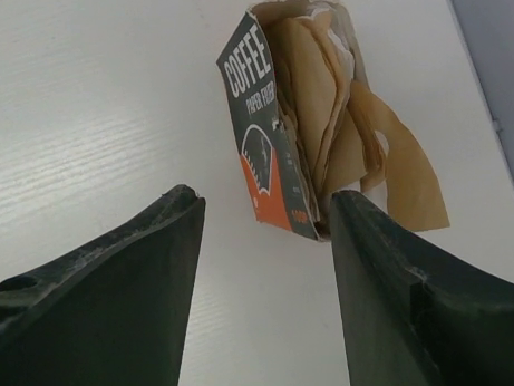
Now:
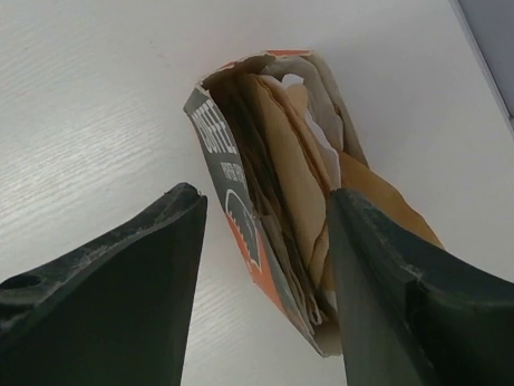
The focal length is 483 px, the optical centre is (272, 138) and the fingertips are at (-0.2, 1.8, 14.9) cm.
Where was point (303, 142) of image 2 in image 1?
[326, 54]
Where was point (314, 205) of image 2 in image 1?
[326, 102]
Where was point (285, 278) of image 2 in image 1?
[296, 174]
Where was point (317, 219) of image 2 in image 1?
[326, 113]
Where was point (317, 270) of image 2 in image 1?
[320, 172]
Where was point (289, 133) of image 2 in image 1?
[316, 49]
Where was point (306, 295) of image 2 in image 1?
[311, 189]
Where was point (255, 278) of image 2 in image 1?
[262, 210]
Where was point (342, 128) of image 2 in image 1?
[354, 67]
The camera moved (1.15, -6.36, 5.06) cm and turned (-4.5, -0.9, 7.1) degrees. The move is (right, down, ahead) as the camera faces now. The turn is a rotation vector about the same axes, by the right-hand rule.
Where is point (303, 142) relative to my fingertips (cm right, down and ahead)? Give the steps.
In image 1: (326, 54)
Lens distortion: small
Corrected for the turn = (326, 54) rotated by (4.5, 0.9, -7.1) degrees = (321, 8)
Parallax in y = 8 − 142 = -134 px
Pixels from centre = 8 − 138 = -130 px
Depth = (focal length × move down − pixels from centre × move ahead) / parallax = (483 × (-6.36) − (-130) × 5.06) / (-134) = (-3071.88 − (-657.8)) / (-134) = -2414.08 / (-134) = 18.0 cm
Right of the camera = (x − centre x) × depth / focal length = (303 − 272) × 18.0 / 483 = 1.2 cm
Down from the camera = (y − centre y) × depth / focal length = (142 − 138) × 18.0 / 483 = 0.1 cm
From the fingertips = (right, down, depth) − fingertips = (1.2, 0.1, 18.0) − (-0.2, 1.8, 14.9) = (1.4, -1.7, 3.1) cm
If I closed now, would that point be between the fingertips? no
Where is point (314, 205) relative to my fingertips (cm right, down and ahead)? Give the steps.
In image 1: (326, 102)
Lens distortion: small
Corrected for the turn = (326, 102) rotated by (4.5, 0.9, -7.1) degrees = (327, 57)
Parallax in y = 57 − 205 = -148 px
Pixels from centre = 57 − 138 = -81 px
Depth = (focal length × move down − pixels from centre × move ahead) / parallax = (483 × (-6.36) − (-81) × 5.06) / (-148) = (-3071.88 − (-409.86)) / (-148) = -2662.02 / (-148) = 18.0 cm
Right of the camera = (x − centre x) × depth / focal length = (314 − 272) × 18.0 / 483 = 1.6 cm
Down from the camera = (y − centre y) × depth / focal length = (205 − 138) × 18.0 / 483 = 2.5 cm
From the fingertips = (right, down, depth) − fingertips = (1.6, 2.5, 18.0) − (-0.2, 1.8, 14.9) = (1.8, 0.7, 3.1) cm
If I closed now, would that point be between the fingertips? no
